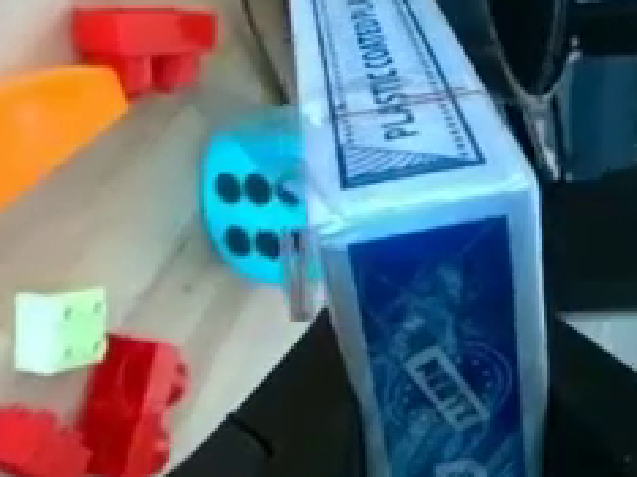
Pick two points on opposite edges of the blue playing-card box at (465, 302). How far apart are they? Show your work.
Real size ≈ 1.9 cm
Edge pixels: (330, 316), (547, 295)
Size in pixels = sqrt((547 - 330)^2 + (316 - 295)^2) = 218 px
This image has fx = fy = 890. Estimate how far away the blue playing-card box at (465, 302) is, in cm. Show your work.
Distance = focal length * real size / size in pixels = 890 * 1.9 / 218 = 7.8 cm
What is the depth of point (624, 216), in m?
0.177
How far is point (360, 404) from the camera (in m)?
0.078
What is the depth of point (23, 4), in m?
0.363
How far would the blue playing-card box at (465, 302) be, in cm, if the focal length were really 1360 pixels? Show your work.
Distance = focal length * real size / size in pixels = 1360 * 1.9 / 218 = 11.9 cm
